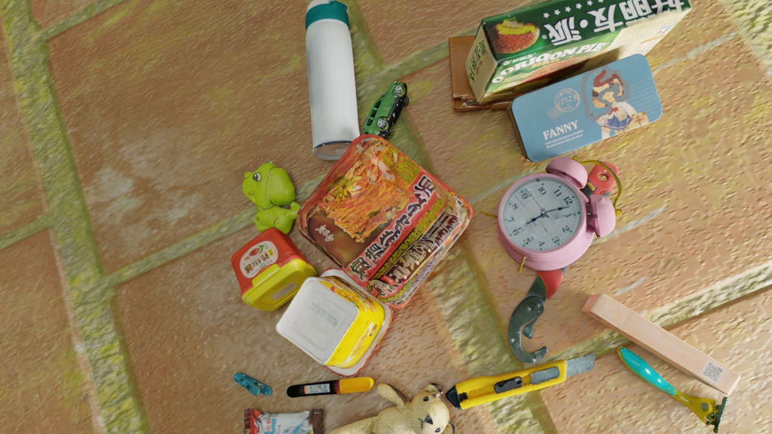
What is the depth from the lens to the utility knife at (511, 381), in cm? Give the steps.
Opposite edges: (447, 399), (594, 360)
Actual size parallel to the image plane ~ 18.6 cm
Apparent size = sqrt((594 - 447)**2 + (399 - 360)**2) = 152 px
Focal length ~ 550 px
Distance from the camera = focal length * actual size / apparent size = 550 * 18.6 / 152 = 67.3 cm
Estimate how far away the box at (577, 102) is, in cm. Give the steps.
Opposite edges: (515, 133), (654, 82)
Actual size parallel to the image plane ~ 18.5 cm
Apparent size = sqrt((654 - 515)**2 + (133 - 82)**2) = 148 px
Distance from the camera = focal length * actual size / apparent size = 550 * 18.5 / 148 = 68.8 cm
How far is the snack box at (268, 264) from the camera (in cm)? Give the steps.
Opposite edges: (241, 298), (299, 250)
Actual size parallel to the image plane ~ 9.8 cm
Apparent size = sqrt((299 - 241)**2 + (298 - 250)**2) = 75 px
Distance from the camera = focal length * actual size / apparent size = 550 * 9.8 / 75 = 71.9 cm
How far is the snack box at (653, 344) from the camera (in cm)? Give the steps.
Opposite edges: (587, 298), (734, 386)
Actual size parallel to the image plane ~ 19.3 cm
Apparent size = sqrt((734 - 587)**2 + (386 - 298)**2) = 171 px
Distance from the camera = focal length * actual size / apparent size = 550 * 19.3 / 171 = 62.1 cm
